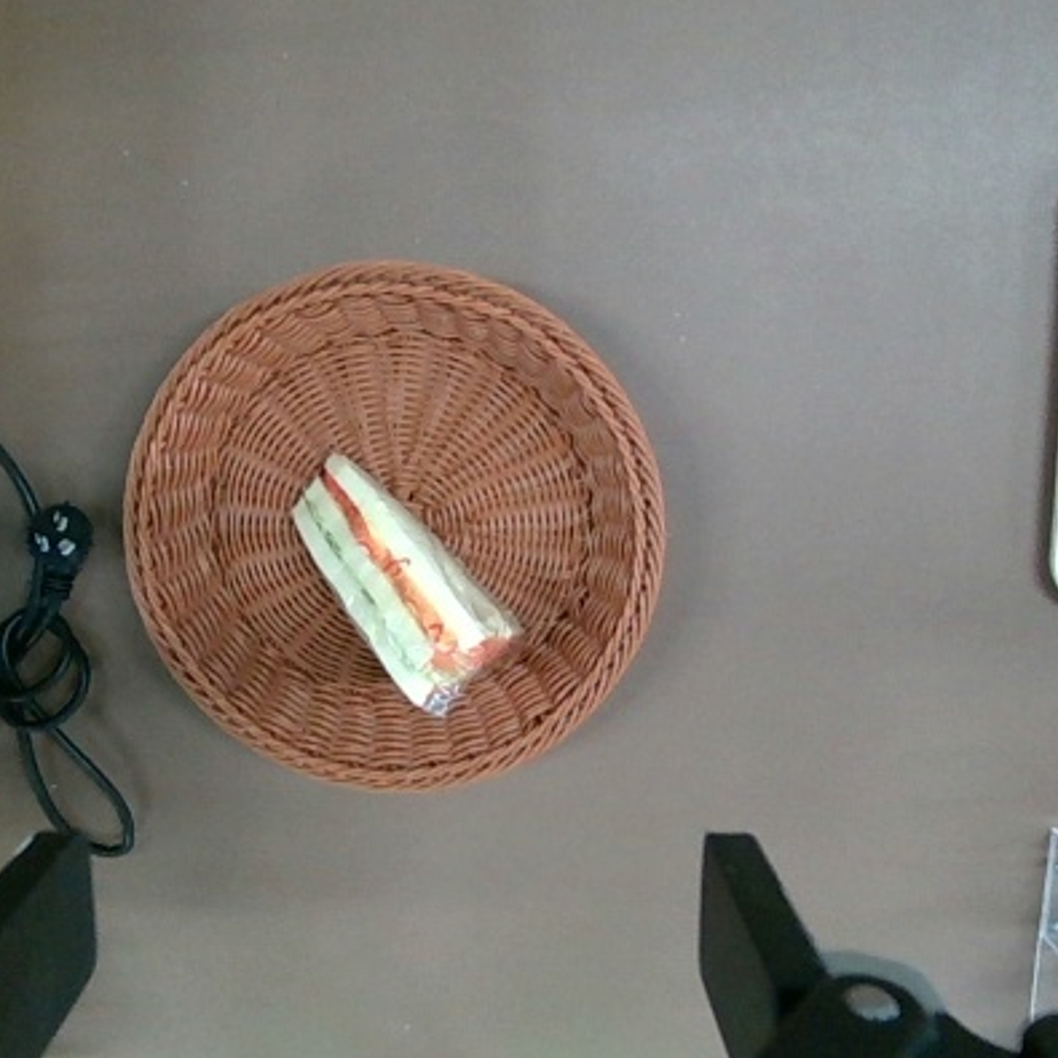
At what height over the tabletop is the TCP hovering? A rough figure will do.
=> The tips are 45 cm up.
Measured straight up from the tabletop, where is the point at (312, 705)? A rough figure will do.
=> Its height is 3 cm.
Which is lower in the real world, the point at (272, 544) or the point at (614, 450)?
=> The point at (272, 544) is lower.
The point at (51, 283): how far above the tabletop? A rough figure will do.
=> It's 0 cm up.
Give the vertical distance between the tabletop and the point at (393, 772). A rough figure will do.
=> It's 5 cm up.
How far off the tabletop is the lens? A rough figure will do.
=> The camera is at 60 cm.
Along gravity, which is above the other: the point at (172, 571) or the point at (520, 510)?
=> It's the point at (172, 571).
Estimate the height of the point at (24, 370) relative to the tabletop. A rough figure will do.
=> Its height is 0 cm.
